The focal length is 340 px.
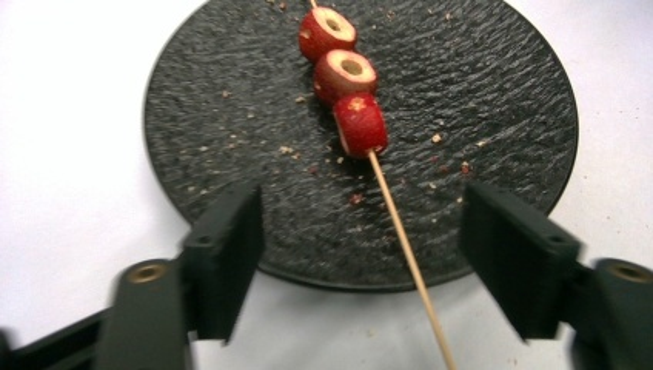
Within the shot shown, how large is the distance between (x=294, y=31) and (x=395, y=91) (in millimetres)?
71

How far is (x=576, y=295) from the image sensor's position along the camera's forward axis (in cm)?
6.7

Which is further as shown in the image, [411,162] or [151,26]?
[151,26]

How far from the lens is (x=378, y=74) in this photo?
0.185m

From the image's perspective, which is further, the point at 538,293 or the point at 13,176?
the point at 13,176

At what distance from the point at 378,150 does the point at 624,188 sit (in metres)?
0.126

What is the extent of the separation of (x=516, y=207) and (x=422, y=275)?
0.165 ft

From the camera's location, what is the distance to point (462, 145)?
0.161 m

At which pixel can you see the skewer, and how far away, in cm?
[404,238], 12.6 cm

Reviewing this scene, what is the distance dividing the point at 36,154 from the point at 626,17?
1.200ft

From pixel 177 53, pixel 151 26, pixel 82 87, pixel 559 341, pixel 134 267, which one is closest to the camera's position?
pixel 134 267

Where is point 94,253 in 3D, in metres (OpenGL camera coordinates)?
(-0.105, -0.031, -0.150)

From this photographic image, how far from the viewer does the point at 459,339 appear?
0.132 meters

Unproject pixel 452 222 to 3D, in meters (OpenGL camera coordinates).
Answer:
(0.051, -0.015, -0.137)

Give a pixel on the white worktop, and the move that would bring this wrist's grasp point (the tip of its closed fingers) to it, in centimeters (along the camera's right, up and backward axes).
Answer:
(70, 154), offset (-14.5, 2.3, -6.1)

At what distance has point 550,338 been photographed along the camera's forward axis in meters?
0.073

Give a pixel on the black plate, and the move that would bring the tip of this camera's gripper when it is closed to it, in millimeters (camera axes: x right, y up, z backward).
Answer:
(231, 116), offset (-57, 42, -53)

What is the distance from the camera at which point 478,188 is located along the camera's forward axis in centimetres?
9.1

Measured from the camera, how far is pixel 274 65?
0.610 ft

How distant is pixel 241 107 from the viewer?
170mm
